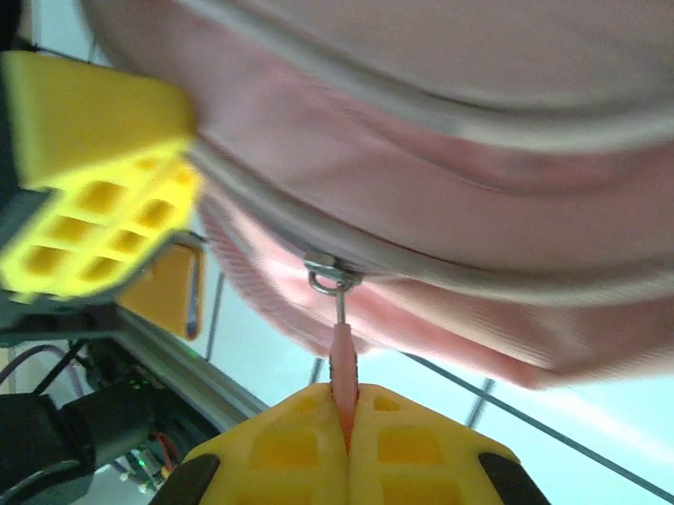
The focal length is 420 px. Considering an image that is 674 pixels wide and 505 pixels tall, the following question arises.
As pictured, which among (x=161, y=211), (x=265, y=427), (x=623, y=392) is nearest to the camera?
(x=265, y=427)

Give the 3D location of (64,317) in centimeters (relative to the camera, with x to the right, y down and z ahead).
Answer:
(-9.2, 2.0, 13.9)

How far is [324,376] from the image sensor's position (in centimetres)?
27.5

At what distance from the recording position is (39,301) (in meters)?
0.114

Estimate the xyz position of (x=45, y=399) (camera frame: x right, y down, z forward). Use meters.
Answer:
(-0.236, 0.116, 0.334)

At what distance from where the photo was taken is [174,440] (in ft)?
1.209

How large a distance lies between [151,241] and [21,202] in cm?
4.1

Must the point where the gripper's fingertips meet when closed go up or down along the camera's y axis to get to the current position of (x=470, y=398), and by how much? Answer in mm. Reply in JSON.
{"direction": "down", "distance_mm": 42}

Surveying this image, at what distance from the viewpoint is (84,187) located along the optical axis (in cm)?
9.6

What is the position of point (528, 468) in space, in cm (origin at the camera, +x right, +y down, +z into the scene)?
(9.8, 10.9, 21.1)

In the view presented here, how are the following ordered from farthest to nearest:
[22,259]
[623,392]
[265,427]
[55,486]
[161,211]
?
[55,486], [623,392], [161,211], [22,259], [265,427]

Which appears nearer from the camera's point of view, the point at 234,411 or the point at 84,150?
the point at 84,150

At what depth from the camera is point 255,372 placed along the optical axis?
31.2cm

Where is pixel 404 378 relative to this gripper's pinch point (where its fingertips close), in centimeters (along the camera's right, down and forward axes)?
(3.8, 3.6, 15.0)

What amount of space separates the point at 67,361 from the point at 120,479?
147mm

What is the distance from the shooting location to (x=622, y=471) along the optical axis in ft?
0.617

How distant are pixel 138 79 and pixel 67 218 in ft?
0.127

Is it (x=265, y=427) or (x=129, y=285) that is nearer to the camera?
(x=265, y=427)

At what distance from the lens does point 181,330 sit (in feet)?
1.080

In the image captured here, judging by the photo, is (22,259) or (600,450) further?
(600,450)

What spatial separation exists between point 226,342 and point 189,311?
0.038m

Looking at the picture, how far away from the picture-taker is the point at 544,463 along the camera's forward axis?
0.677 ft

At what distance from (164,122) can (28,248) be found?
45mm

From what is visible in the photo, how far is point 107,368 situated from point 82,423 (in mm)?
81

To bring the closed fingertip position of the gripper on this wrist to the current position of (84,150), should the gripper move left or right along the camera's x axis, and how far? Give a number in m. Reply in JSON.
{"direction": "left", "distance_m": 0.058}

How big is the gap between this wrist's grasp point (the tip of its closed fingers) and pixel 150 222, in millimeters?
77

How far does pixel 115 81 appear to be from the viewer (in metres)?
0.100
